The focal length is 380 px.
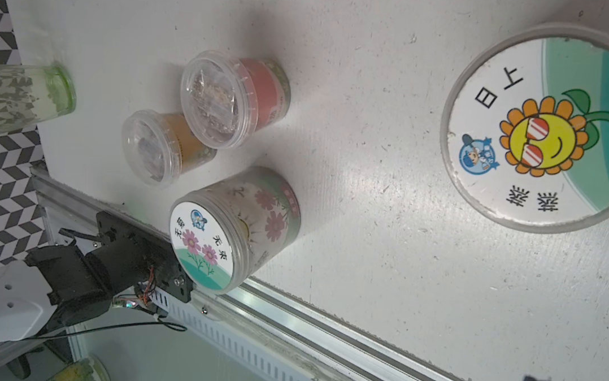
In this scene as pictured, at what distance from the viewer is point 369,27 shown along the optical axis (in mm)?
265

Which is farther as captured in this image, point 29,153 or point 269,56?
point 29,153

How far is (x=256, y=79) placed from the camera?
0.29 metres

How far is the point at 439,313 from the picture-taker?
30.6 centimetres

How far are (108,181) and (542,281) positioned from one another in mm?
506

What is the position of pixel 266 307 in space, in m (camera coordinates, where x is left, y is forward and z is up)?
(0.040, 0.421, -0.121)

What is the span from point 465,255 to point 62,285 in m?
0.41

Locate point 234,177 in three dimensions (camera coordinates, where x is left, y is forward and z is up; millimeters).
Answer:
(62, 344, 11)

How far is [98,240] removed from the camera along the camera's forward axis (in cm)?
55.3

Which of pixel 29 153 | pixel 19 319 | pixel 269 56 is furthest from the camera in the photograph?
pixel 29 153

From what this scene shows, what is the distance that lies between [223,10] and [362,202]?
19.6 centimetres

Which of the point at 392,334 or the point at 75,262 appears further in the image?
the point at 75,262

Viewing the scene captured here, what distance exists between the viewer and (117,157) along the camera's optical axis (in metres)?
0.49

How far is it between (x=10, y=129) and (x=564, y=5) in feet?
1.80

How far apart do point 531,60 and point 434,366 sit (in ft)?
0.85

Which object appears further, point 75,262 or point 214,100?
point 75,262

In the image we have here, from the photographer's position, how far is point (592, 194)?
154 mm

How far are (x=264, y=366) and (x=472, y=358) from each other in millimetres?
244

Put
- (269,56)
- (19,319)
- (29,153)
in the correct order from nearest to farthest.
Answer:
(269,56) → (19,319) → (29,153)

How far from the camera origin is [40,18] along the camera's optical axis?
0.49 metres

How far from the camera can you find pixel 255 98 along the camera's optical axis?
0.910 feet

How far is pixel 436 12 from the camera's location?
24.0 centimetres

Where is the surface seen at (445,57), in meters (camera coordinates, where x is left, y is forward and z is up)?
(-0.092, 0.245, 0.081)
